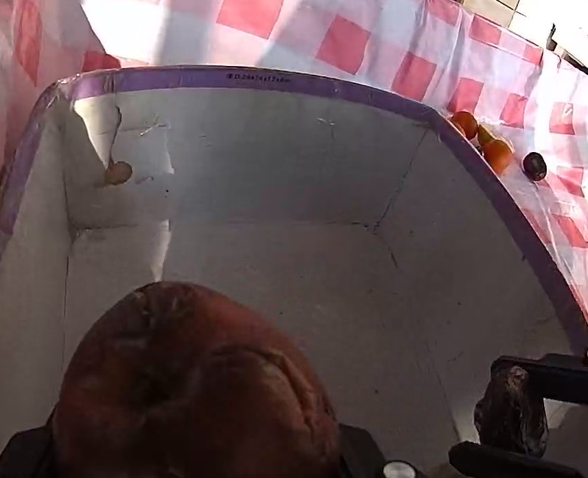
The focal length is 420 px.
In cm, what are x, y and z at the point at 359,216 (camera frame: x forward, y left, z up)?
(33.9, -5.3, 1.9)

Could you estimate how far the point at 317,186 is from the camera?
308 millimetres

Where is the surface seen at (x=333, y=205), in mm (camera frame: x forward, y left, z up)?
(325, -31, 26)

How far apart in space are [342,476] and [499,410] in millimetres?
91

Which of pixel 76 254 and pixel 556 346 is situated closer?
pixel 556 346

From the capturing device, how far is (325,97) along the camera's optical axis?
0.852ft

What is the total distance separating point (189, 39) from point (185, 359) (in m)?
0.353

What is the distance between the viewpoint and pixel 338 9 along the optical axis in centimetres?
39.7

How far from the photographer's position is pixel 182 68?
218mm

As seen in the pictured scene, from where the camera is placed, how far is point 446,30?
45.7 cm

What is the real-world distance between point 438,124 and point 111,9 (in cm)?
27.0

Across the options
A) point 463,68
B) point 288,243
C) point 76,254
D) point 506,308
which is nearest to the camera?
point 506,308

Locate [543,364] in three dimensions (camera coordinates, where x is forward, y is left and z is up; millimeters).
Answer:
(150, -108, -46)

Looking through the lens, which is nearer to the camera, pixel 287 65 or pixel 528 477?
pixel 528 477

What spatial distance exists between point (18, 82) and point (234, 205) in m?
0.168

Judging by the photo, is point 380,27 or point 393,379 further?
point 380,27

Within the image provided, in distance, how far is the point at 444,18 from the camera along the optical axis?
1.459ft

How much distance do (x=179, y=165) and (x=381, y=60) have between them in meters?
0.309

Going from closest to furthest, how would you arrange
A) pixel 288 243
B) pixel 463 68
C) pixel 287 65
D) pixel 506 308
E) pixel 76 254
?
pixel 506 308
pixel 76 254
pixel 288 243
pixel 287 65
pixel 463 68

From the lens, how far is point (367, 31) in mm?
425

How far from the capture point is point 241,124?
0.257 metres

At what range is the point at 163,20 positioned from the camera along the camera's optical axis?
32.8 centimetres

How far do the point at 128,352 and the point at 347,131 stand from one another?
9.30 inches
